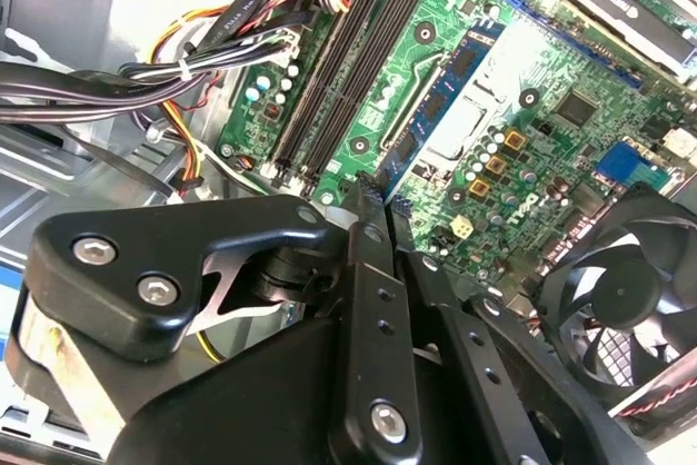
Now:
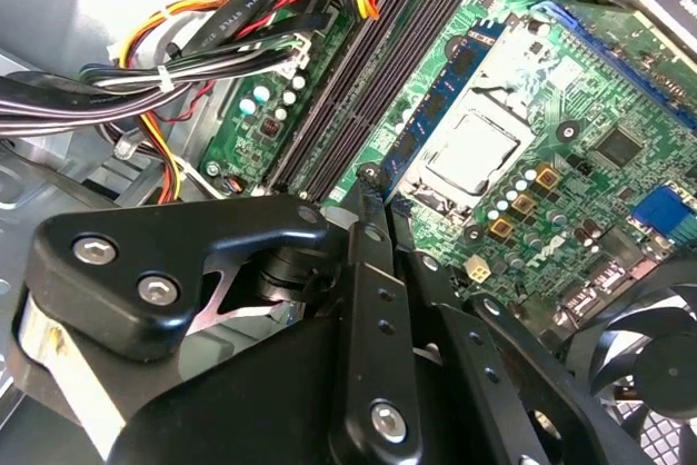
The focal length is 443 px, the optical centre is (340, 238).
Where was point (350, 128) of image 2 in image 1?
[340, 107]
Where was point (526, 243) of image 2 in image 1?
[503, 201]
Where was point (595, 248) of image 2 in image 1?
[564, 201]
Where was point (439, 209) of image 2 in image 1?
[424, 175]
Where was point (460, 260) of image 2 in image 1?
[447, 221]
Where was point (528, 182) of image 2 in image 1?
[498, 145]
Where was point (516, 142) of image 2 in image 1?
[483, 111]
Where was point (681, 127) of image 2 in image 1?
[629, 87]
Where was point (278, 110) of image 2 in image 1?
[278, 95]
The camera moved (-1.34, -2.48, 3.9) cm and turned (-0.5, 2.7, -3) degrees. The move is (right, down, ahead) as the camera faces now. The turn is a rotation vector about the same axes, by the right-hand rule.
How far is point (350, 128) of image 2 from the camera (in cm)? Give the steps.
Same point in image 1: (340, 107)
Lens distortion: small
Corrected for the turn = (340, 107) rotated by (0.5, -2.7, 3) degrees = (326, 102)
Parallax in y = 102 − 128 = -26 px
Pixels from centre = 102 − 238 = -136 px
Depth = (focal length × move down − pixels from centre × move ahead) / parallax = (443 × (-2.48) − (-136) × 3.9) / (-26) = (-1098.64 − (-530.4)) / (-26) = -568.24 / (-26) = 21.9 cm
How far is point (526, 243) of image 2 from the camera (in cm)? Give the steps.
Same point in image 1: (503, 201)
Lens distortion: small
Corrected for the turn = (503, 201) rotated by (0.5, -2.7, 3) degrees = (482, 206)
Parallax in x = 482 − 526 = -44 px
Pixels from centre = 482 − 340 = 142 px
Depth = (focal length × move right − pixels from centre × move ahead) / parallax = (443 × (-1.34) − 142 × 3.9) / (-44) = (-593.62 − 553.8) / (-44) = -1147.42 / (-44) = 26.1 cm
